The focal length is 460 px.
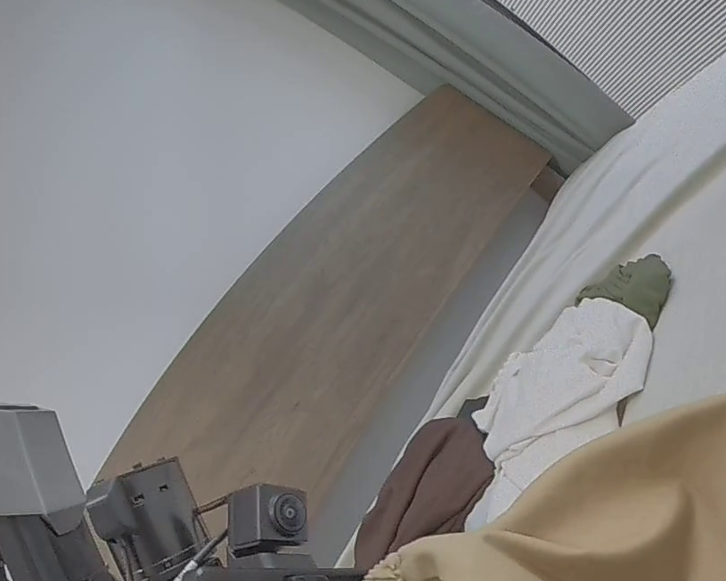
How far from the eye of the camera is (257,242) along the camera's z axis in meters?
1.133

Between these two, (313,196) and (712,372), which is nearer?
(712,372)

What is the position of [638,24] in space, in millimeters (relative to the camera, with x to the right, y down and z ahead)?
(616, -720, 992)

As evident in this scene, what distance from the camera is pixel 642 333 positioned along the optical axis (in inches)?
12.89

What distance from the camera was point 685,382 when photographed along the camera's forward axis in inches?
9.89

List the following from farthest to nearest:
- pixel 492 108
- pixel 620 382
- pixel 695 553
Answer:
pixel 492 108, pixel 620 382, pixel 695 553

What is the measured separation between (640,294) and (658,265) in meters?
0.037

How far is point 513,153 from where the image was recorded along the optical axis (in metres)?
1.287

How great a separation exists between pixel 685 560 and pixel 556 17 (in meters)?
1.387

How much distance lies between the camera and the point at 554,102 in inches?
45.75

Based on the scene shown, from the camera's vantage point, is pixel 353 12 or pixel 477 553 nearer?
pixel 477 553

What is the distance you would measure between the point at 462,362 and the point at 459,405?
18.5cm

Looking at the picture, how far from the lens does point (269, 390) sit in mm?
931

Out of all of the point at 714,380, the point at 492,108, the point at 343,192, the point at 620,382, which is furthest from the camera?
the point at 492,108

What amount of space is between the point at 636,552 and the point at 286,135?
1297 millimetres

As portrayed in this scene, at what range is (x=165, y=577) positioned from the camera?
0.744 feet

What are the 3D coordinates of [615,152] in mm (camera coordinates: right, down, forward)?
(542, -342, 953)

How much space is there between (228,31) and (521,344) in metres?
1.304

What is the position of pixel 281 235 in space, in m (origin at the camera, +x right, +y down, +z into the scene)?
(-0.181, -0.121, 1.081)

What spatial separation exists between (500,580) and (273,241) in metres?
1.002

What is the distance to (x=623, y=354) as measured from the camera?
1.056ft

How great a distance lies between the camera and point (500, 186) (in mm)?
1227

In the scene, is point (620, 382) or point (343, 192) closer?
point (620, 382)
